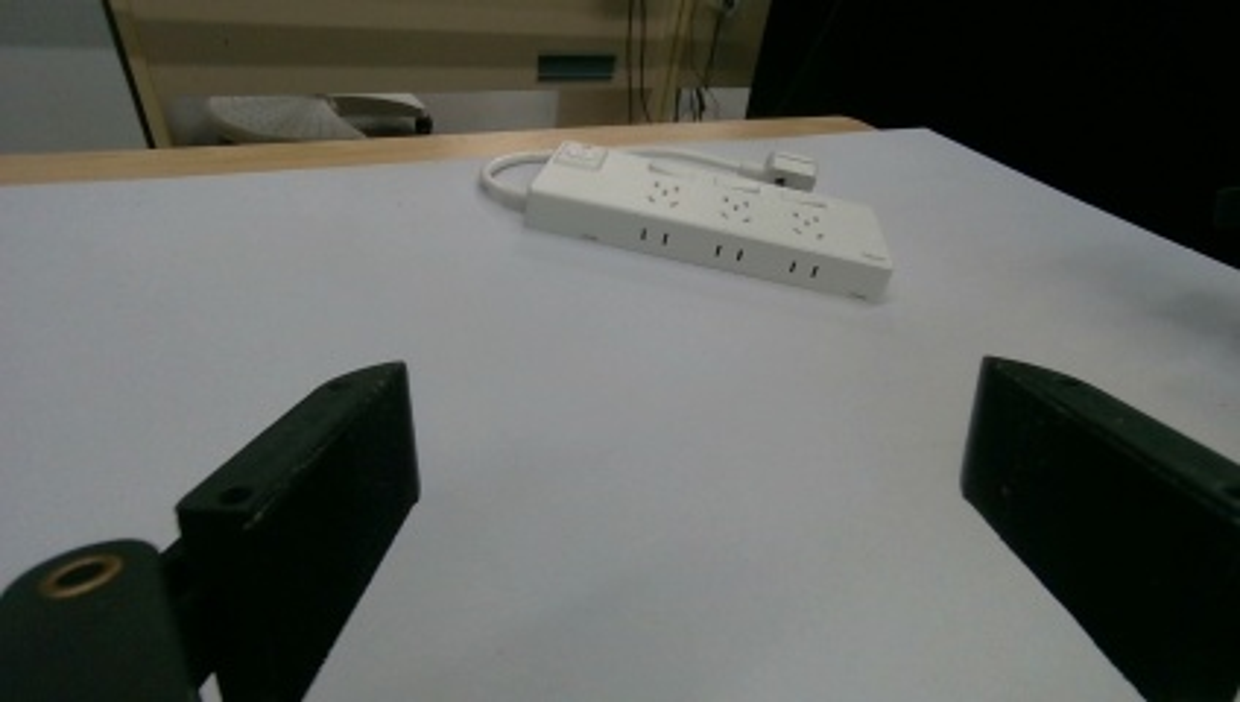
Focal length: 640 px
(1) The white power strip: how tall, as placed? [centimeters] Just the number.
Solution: 2.8
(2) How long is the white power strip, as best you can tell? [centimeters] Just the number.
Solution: 21.2
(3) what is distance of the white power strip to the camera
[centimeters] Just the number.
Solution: 37.0
